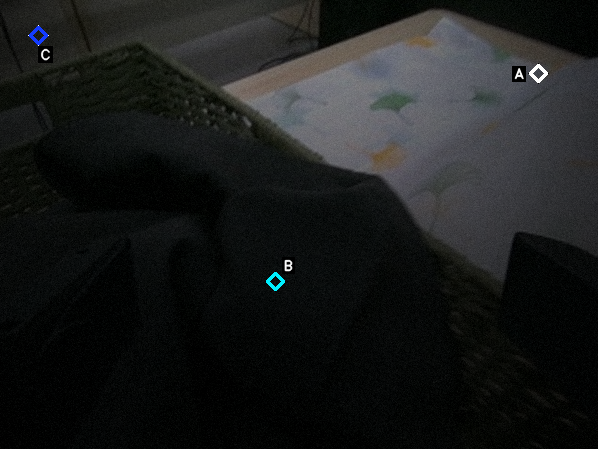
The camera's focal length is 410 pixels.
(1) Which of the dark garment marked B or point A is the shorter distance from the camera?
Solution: dark garment marked B
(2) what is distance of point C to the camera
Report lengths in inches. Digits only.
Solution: 43.5
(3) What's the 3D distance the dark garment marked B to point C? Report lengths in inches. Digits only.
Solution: 52.5
